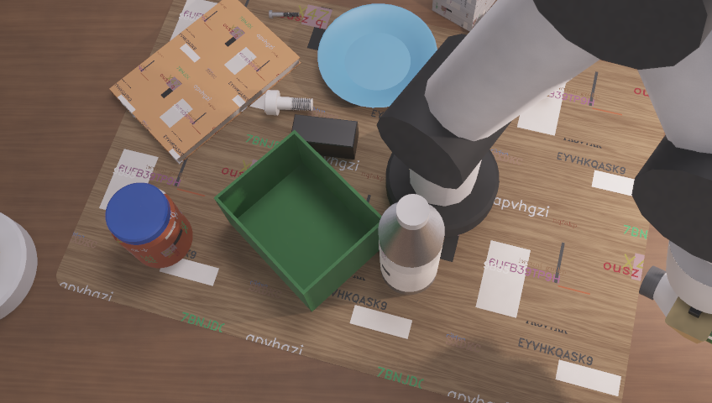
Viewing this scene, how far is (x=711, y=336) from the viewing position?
0.65 metres

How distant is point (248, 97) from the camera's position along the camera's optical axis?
913 millimetres

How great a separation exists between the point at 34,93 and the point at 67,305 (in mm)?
287

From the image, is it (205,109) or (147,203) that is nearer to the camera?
(147,203)

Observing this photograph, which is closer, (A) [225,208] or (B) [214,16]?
(A) [225,208]

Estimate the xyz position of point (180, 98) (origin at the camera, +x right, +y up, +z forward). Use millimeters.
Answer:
(-217, 127, 917)

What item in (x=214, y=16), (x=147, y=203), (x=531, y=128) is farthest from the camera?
(x=214, y=16)

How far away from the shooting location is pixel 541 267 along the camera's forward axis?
835 mm

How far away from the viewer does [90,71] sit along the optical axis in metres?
0.95

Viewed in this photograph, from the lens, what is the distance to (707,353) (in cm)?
79.5

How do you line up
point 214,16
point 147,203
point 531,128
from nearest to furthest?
point 147,203
point 531,128
point 214,16

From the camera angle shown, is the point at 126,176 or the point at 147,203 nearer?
the point at 147,203

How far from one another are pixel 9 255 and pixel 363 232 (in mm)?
401

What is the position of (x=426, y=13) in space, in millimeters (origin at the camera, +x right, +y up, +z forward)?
(91, 244, 961)

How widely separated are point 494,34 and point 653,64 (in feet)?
0.46

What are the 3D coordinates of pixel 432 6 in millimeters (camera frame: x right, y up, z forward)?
(99, 251, 953)

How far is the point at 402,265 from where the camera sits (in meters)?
0.72

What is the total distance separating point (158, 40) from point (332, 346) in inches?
18.14

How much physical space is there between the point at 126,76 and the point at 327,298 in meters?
0.38

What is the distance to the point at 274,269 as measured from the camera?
814 millimetres

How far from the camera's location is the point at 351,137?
86.3 cm

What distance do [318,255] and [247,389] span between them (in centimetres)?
16.7

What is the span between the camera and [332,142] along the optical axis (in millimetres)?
862
